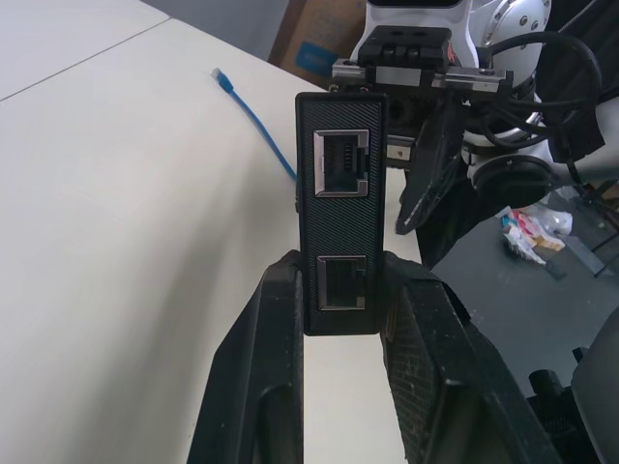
Please report the distance between the lens and the spot at (278, 216). Report lengths in inches. Return JSON.
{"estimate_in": 13.4}
Is the small black box @ (340, 194) less than 6.5 inches from the camera? Return JSON.
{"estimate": true}
Please report how much more distance separates the camera from the spot at (107, 52) than from the spot at (385, 23). Report lengths in inches. Return JSON.
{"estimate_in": 9.1}
Estimate how far from the lens the spot at (405, 377) is. Report lengths in inches. Return JSON.
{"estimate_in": 2.8}
